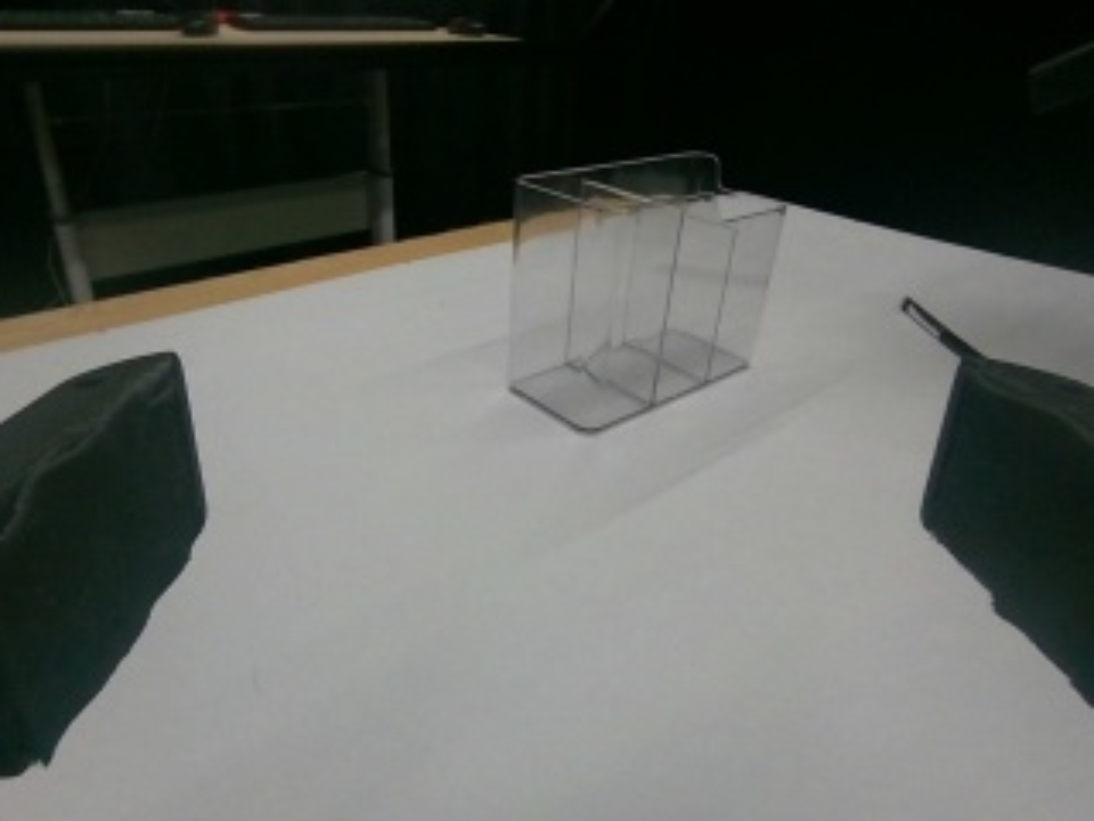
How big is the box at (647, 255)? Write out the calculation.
True span ≈ 12.7 cm
Opposite edges: (641, 410), (651, 157)
Span in pixels = √((651 − 641)² + (410 − 157)²) = 253 px
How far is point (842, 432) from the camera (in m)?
0.35
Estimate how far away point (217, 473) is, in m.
0.30
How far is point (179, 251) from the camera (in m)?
1.69
